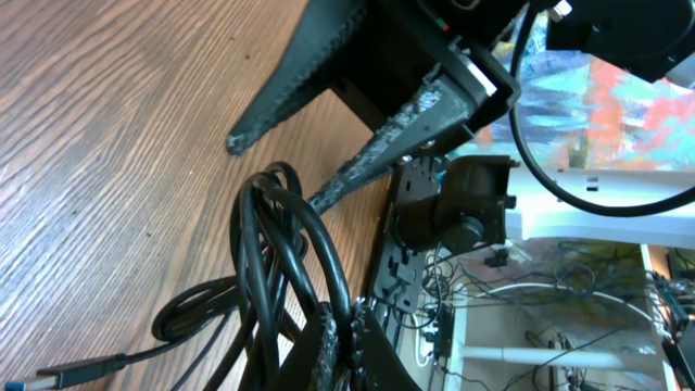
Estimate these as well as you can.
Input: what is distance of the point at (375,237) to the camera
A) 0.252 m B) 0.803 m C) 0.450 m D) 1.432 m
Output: C)
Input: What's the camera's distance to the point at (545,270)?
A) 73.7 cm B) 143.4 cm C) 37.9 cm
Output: B)
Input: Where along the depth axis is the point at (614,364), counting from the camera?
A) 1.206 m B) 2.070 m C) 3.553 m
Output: A)
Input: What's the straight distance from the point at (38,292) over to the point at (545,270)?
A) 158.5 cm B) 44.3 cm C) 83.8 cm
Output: A)
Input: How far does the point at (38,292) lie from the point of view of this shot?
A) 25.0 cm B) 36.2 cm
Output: A)
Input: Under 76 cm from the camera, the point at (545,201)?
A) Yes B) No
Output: A)
